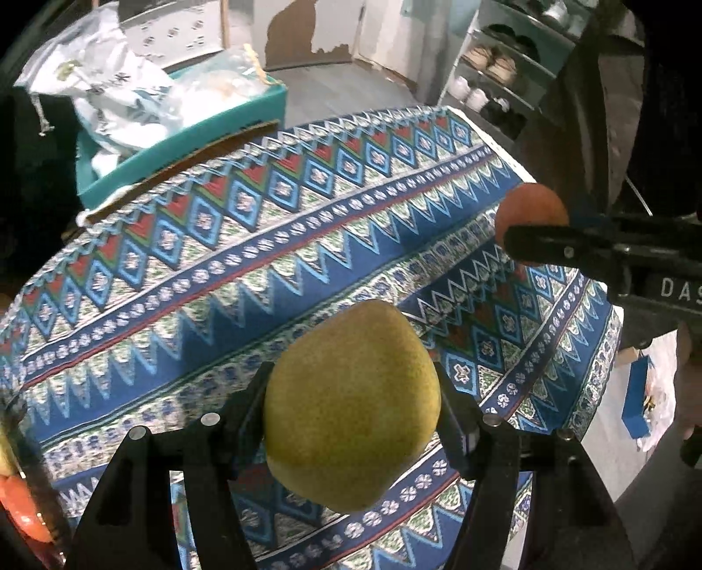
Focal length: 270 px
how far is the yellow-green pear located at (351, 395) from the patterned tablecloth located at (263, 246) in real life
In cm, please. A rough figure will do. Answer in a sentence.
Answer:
The distance of the patterned tablecloth located at (263, 246) from the yellow-green pear located at (351, 395) is about 16 centimetres.
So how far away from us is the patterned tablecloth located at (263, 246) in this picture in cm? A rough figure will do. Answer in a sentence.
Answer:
From the lens, the patterned tablecloth located at (263, 246) is about 20 centimetres away.
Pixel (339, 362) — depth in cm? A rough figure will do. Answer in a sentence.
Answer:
Relative to the camera, pixel (339, 362) sits at a depth of 8 centimetres.
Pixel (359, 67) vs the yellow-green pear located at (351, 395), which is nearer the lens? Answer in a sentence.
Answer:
Measured from the camera, the closer of pixel (359, 67) and the yellow-green pear located at (351, 395) is the yellow-green pear located at (351, 395).
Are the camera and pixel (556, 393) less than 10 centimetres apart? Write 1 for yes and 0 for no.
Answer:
0
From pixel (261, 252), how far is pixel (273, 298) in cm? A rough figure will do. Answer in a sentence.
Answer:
The 3D distance between pixel (261, 252) and pixel (273, 298) comes to 4 centimetres.
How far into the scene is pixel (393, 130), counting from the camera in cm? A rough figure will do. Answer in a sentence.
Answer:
Looking through the camera, pixel (393, 130) is about 26 centimetres away.
